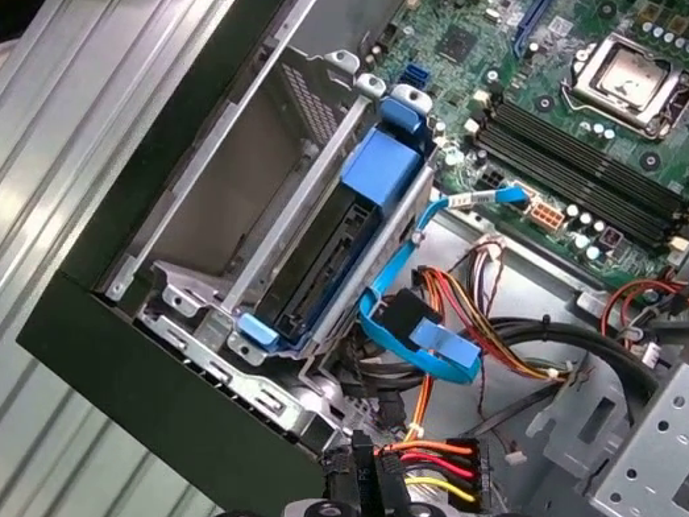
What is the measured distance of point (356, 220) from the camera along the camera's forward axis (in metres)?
0.22

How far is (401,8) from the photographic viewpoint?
377 mm

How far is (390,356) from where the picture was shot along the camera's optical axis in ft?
1.16

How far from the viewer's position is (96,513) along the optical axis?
37.7cm

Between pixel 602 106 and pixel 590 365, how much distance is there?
0.17 meters

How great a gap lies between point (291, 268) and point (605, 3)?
0.30 metres

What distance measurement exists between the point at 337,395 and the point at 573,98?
24.9cm

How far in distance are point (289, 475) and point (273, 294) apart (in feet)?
0.24

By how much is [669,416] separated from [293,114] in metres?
0.25

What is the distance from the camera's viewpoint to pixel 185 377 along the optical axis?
0.20 meters

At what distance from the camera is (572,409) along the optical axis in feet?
0.95

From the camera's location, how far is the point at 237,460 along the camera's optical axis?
193 millimetres

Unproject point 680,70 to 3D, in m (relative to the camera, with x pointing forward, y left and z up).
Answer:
(0.344, -0.215, 0.120)

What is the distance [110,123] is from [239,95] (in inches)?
9.67

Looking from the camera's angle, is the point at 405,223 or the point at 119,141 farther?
the point at 119,141

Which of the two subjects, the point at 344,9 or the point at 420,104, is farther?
the point at 344,9

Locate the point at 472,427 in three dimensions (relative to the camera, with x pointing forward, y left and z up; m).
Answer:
(0.346, -0.085, -0.112)

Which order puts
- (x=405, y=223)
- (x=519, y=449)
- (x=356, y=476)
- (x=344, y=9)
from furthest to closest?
(x=519, y=449)
(x=344, y=9)
(x=405, y=223)
(x=356, y=476)

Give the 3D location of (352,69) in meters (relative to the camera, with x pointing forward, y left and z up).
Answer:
(0.222, -0.003, 0.080)

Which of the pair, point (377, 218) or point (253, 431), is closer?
point (253, 431)

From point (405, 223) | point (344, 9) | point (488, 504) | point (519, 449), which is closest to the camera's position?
point (488, 504)

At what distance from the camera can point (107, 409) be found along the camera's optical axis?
0.661ft

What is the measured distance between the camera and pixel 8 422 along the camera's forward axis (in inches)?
15.50
